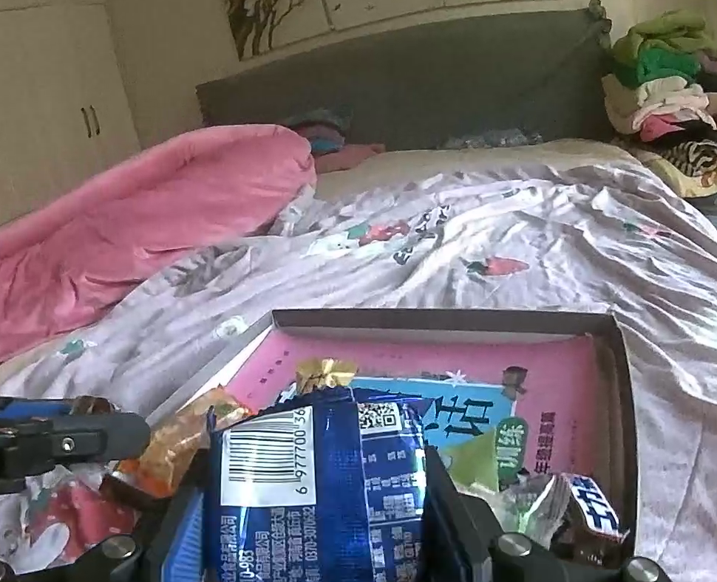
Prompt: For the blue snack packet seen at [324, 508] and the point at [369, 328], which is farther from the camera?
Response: point at [369, 328]

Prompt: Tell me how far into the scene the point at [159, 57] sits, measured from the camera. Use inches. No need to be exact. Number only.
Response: 98

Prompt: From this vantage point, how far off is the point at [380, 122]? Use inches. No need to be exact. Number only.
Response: 83

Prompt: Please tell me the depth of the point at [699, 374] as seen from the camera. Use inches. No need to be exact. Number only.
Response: 10

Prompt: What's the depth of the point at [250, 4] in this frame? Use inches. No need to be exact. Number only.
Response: 87

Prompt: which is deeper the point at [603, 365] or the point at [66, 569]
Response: point at [603, 365]

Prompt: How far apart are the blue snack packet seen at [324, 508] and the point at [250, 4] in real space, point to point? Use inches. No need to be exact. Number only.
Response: 110

